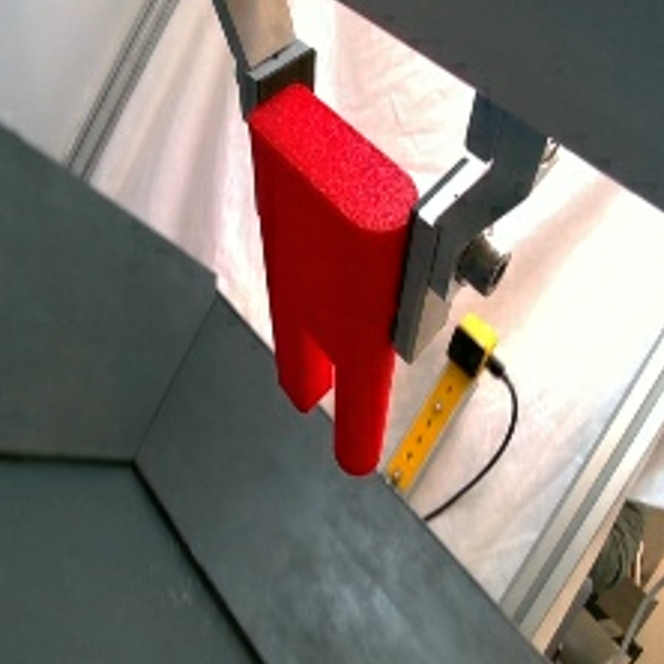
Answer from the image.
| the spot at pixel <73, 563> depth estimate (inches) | 13.4 |
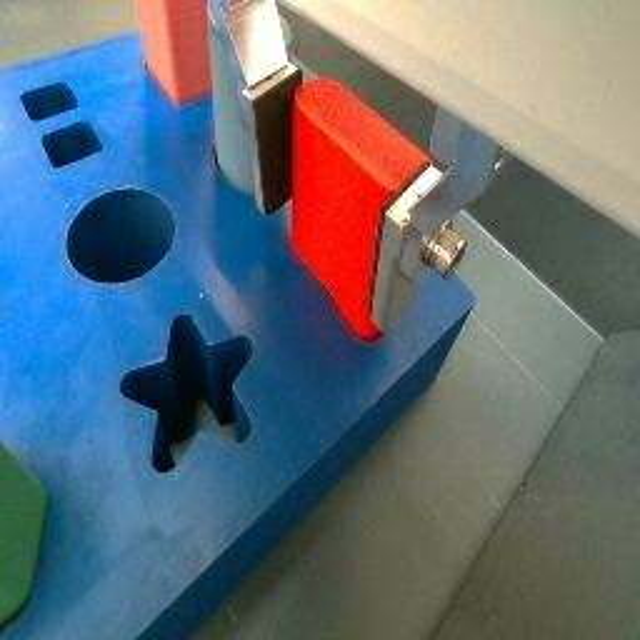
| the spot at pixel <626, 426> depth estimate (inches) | 7.0 |
